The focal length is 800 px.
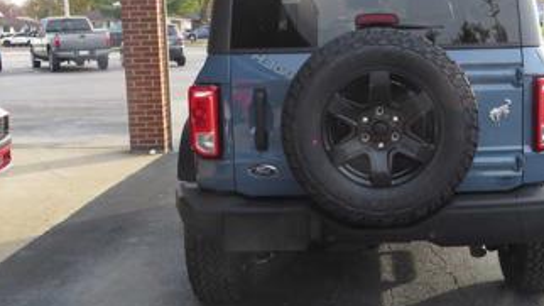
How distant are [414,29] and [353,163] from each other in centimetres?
76

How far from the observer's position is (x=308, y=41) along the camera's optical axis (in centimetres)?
390

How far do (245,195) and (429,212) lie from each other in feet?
3.03

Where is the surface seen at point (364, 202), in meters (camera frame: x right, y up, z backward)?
(0.40, -0.22, -3.52)

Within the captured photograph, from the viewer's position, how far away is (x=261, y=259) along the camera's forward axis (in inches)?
209

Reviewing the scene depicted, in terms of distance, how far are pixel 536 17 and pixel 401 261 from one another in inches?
80.0

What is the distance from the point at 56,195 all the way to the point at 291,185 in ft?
15.1

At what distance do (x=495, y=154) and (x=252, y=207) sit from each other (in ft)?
3.93

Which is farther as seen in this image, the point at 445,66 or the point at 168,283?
the point at 168,283

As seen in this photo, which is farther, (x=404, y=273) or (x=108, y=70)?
(x=108, y=70)

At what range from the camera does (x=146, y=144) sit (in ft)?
33.2

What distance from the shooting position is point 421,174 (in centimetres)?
352

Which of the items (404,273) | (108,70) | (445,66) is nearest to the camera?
(445,66)

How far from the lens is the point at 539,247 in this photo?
4250 millimetres

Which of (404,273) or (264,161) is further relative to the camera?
(404,273)

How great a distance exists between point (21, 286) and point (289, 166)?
97.4 inches

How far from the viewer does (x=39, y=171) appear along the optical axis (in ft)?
30.3

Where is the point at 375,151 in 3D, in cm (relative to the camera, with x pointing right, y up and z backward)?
(47, 1, -359)

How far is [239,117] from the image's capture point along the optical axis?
3.90 meters

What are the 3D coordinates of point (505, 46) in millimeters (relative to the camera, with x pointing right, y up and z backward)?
(1139, 519, -3814)

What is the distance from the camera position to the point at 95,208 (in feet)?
24.0

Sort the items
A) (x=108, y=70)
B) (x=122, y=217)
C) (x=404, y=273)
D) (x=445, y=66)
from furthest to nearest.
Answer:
(x=108, y=70) → (x=122, y=217) → (x=404, y=273) → (x=445, y=66)

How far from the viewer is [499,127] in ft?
12.4
